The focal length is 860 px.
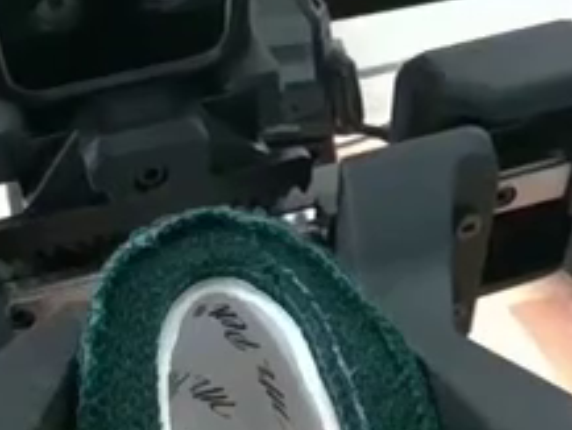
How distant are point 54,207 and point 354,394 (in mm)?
92

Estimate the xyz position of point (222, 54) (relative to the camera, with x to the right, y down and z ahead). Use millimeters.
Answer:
(-12, -30, 161)

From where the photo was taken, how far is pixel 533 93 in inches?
6.29

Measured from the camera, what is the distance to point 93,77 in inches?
6.15

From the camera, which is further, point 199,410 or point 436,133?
point 436,133

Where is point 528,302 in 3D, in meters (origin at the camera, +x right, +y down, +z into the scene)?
(0.131, 0.048, 0.499)

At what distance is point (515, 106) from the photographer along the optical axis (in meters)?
0.160

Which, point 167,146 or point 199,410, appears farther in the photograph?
point 167,146

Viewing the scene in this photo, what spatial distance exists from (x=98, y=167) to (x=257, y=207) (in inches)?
1.29

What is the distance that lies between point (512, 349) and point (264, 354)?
40.0 cm

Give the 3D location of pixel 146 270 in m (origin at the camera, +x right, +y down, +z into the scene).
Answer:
(-0.014, 0.006, 0.086)

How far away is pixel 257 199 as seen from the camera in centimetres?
16.8

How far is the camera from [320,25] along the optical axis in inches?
19.07

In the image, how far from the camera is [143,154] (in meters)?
0.156

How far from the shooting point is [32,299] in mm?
153

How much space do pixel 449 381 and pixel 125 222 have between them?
0.090m

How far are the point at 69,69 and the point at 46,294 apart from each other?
0.137 ft

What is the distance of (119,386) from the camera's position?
7.9cm

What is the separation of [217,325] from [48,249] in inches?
2.99

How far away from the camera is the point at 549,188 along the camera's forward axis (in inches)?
7.03
